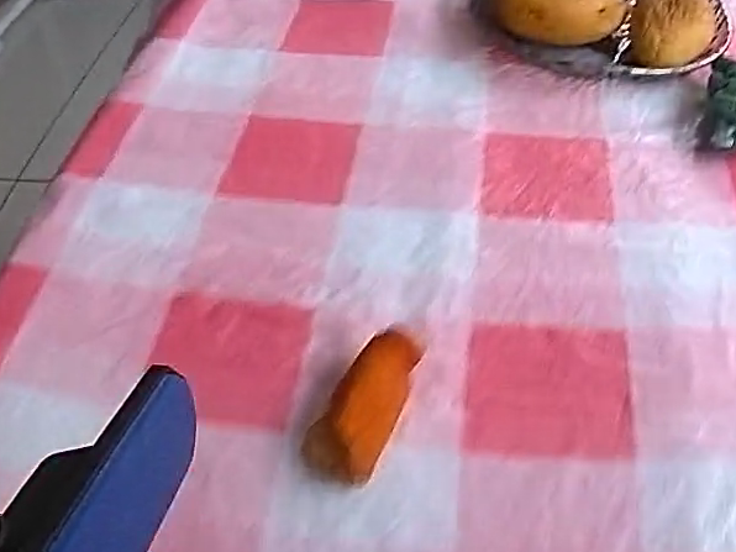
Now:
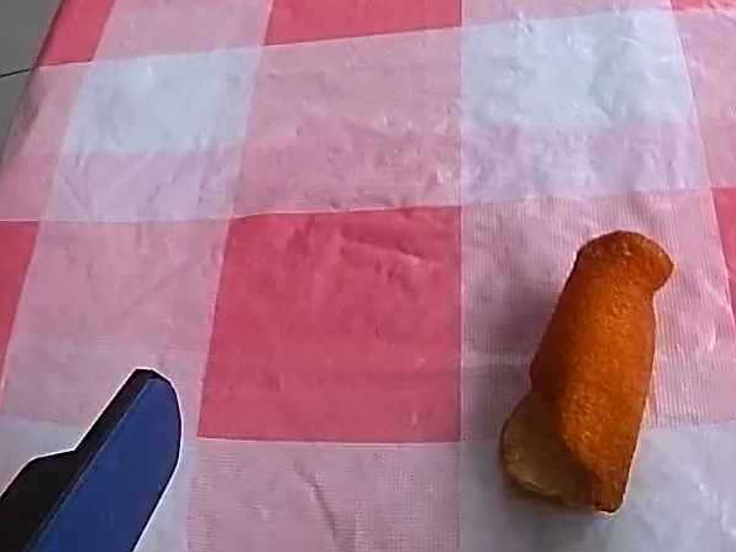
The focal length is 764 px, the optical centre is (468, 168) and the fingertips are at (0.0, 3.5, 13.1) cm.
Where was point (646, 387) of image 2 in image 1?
[395, 420]
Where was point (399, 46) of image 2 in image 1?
[299, 210]
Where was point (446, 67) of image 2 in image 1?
[326, 227]
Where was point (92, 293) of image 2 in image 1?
[77, 318]
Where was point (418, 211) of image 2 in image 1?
[289, 307]
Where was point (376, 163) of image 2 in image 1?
[270, 276]
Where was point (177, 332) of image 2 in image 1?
[129, 349]
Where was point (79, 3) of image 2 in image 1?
[96, 136]
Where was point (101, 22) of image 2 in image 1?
[111, 154]
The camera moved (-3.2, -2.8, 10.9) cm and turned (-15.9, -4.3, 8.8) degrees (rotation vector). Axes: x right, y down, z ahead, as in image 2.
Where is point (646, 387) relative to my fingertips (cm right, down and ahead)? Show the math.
In image 1: (395, 420)
Lens distortion: small
Without the rotation = (395, 420) rotated by (15.9, 4.3, -8.8) degrees = (476, 203)
Parallax in y = 203 - 387 = -184 px
Pixels from centre = 203 - 168 = 35 px
Depth = (focal length * move down - pixels from centre * move ahead) / parallax = (764 * (-2.8) - 35 * 10.9) / (-184) = (-2139.2 - 381.5) / (-184) = -2520.7 / (-184) = 13.7 cm
Right of the camera ~ 3.3 cm
Down from the camera ~ 4.1 cm
From the fingertips = (right, down, depth) - fingertips = (3.3, 4.1, 13.7) - (0.0, 3.5, 13.1) = (3.3, 0.6, 0.6) cm
Between the fingers? maybe
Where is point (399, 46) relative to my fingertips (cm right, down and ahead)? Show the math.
In image 1: (299, 210)
Lens distortion: too large to triangulate
Depth ~ 20.4 cm
Right of the camera = (x - centre x) * depth / focal length = (399 - 468) * 20.4 / 764 = -1.8 cm
Down from the camera = (y - centre y) * depth / focal length = (46 - 168) * 20.4 / 764 = -3.3 cm
From the fingertips = (right, down, depth) - fingertips = (-1.8, -3.3, 20.4) - (0.0, 3.5, 13.1) = (-1.8, -6.8, 7.3) cm
Between the fingers? no
